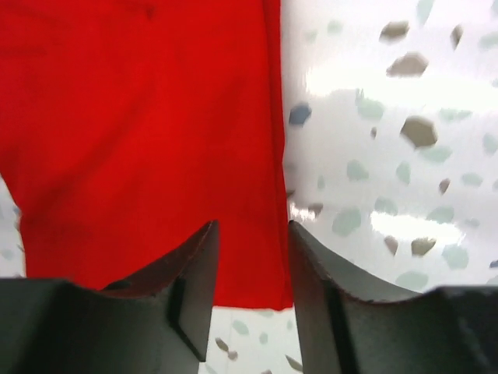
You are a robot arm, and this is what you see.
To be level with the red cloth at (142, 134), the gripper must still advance 83 mm.
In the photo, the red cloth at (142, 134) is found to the left of the gripper.
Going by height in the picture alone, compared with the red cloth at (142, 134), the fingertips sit lower.
